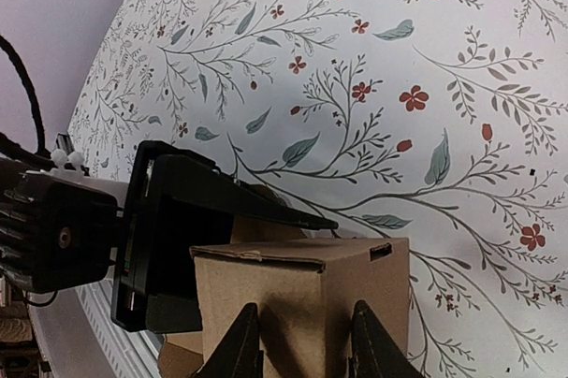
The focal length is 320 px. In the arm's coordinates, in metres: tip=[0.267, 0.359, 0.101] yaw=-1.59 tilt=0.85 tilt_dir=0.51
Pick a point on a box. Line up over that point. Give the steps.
Box: pixel (306, 283)
Going straight down, the gripper lands at: (304, 316)
Error right in the image ≈ 0.007 m
Error up in the image ≈ 0.012 m
Image right, in the arm's axes = (cos(yaw), sin(yaw)) = (cos(-1.59), sin(-1.59)) = (-0.019, -1.000)
Image up, in the arm's axes = (-sin(yaw), cos(yaw)) = (1.000, -0.019)
Move = error right · image right + error up · image up = 0.007 · (-0.019, -1.000) + 0.012 · (1.000, -0.019) = (0.012, -0.007) m
New position = tip + move = (0.267, 0.359) + (0.012, -0.007) = (0.279, 0.352) m
Distance to move = √(0.012² + (-0.007)²) = 0.014 m
Lined up before moving (within 0.02 m)? 0.014 < 0.02, so yes
